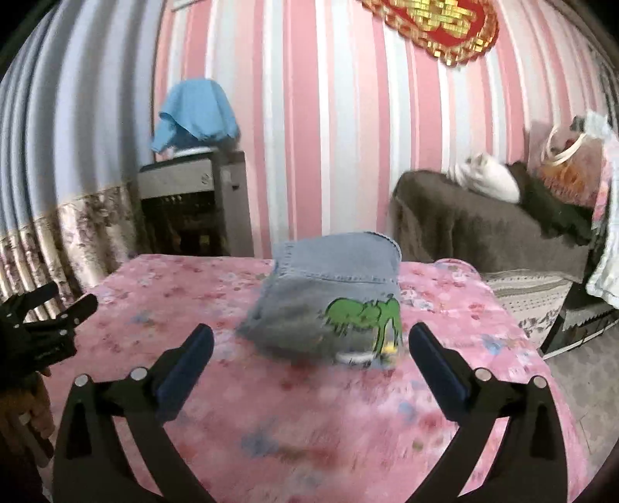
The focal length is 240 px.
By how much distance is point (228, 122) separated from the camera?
787 millimetres

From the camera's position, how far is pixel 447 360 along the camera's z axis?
2.80 inches

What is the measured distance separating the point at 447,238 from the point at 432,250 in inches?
2.38

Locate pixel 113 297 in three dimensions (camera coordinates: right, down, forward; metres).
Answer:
(-0.476, 0.106, 0.427)

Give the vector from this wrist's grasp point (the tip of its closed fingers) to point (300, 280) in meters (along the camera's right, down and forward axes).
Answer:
(-0.015, 0.005, 0.240)

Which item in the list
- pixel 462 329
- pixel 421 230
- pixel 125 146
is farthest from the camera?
pixel 125 146

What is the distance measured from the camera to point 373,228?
1.02 m

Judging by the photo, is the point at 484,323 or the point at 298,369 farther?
the point at 484,323

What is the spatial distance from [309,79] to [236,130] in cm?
37.1

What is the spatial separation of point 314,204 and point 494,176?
729 mm

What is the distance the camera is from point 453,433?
0.548 feet

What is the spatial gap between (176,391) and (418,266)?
56.7 cm

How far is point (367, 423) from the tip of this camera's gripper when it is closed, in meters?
0.18

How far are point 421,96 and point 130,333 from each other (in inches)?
47.55

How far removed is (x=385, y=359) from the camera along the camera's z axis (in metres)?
0.26

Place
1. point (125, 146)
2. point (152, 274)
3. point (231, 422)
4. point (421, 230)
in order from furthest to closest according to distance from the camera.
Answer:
point (125, 146) > point (421, 230) > point (152, 274) > point (231, 422)

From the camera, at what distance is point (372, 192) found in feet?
3.15

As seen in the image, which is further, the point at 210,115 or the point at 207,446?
the point at 210,115

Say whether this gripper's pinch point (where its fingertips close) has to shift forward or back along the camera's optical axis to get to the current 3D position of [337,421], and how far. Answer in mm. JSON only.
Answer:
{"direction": "forward", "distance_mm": 85}

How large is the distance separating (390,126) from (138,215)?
44.81 inches

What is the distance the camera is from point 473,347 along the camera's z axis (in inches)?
11.00

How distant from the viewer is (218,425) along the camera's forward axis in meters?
0.20

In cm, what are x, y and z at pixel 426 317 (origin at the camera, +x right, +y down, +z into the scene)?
(20.1, 10.8, 36.5)

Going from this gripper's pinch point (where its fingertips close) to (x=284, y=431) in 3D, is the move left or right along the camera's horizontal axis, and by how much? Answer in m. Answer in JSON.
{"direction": "left", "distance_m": 0.029}

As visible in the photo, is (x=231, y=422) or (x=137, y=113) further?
(x=137, y=113)

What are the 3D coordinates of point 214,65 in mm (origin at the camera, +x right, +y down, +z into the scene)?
(-434, -864, 771)

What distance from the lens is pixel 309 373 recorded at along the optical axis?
28.3cm
